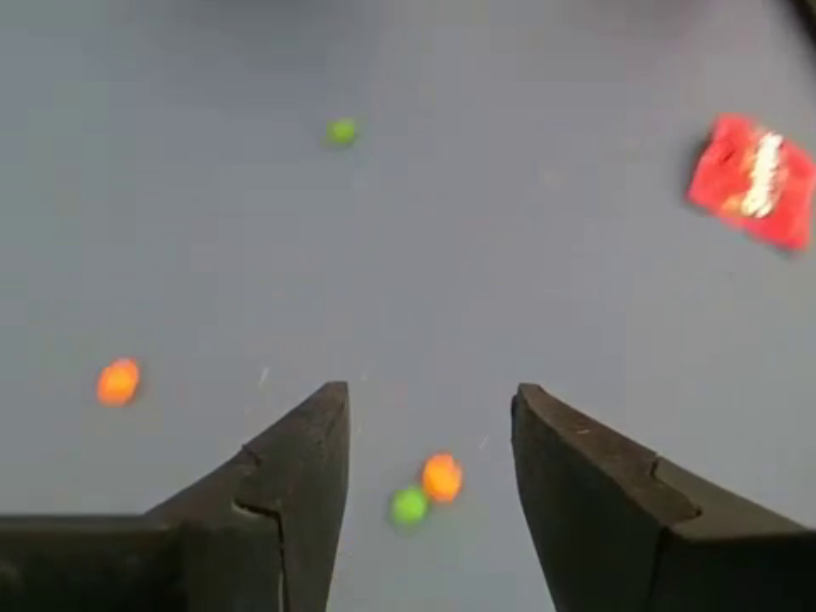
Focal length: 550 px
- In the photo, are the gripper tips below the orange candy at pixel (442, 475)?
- No
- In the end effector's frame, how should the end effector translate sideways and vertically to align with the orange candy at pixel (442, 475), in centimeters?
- Right by 1.3 cm; down by 8.6 cm
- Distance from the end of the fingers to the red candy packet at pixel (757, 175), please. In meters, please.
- 0.326 m
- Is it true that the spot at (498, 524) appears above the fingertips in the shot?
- No
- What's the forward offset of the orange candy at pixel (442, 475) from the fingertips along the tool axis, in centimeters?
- 9.0 cm
